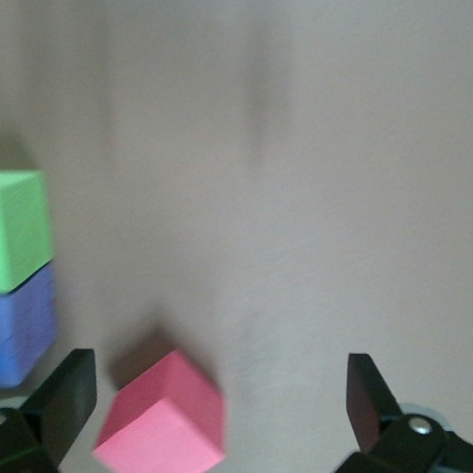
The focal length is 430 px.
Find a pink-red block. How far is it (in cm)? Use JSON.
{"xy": [163, 426], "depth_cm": 26.4}
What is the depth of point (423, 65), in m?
0.277
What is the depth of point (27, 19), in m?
0.261
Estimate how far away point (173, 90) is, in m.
0.275
